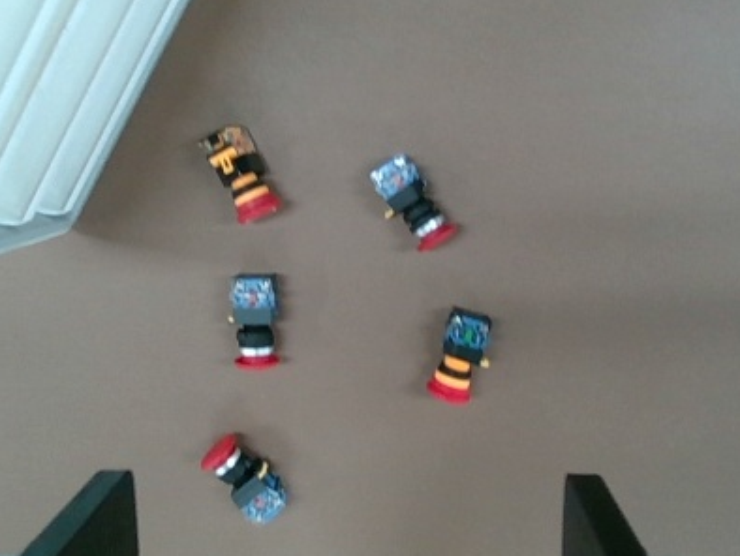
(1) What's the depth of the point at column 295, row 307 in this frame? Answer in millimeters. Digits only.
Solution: 633
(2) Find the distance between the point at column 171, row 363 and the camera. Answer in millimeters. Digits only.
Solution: 648
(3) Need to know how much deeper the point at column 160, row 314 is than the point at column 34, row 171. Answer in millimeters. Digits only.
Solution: 127
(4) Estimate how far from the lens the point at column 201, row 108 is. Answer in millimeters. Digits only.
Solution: 602
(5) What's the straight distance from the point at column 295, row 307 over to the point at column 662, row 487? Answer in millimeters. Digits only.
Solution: 365
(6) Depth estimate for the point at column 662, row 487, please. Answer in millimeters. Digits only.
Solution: 652
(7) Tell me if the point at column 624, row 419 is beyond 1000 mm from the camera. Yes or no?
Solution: no
